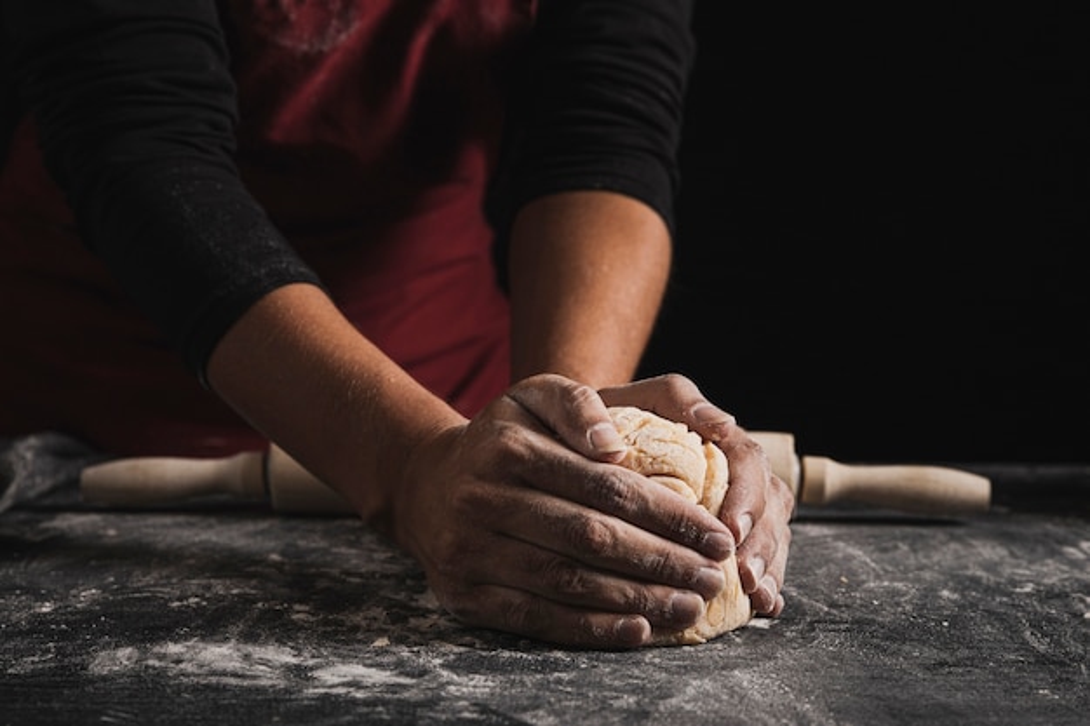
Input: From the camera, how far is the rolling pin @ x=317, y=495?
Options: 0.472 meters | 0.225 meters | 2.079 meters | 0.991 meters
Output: 0.991 meters
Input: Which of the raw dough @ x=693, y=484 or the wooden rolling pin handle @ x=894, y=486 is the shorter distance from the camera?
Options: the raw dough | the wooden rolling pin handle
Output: the raw dough
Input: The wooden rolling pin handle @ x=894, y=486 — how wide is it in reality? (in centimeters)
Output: 2.1 centimeters
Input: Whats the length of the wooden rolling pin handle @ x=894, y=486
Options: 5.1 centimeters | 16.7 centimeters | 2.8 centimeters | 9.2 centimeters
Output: 9.2 centimeters
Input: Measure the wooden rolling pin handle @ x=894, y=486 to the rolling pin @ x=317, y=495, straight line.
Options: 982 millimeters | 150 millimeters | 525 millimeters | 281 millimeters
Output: 281 millimeters
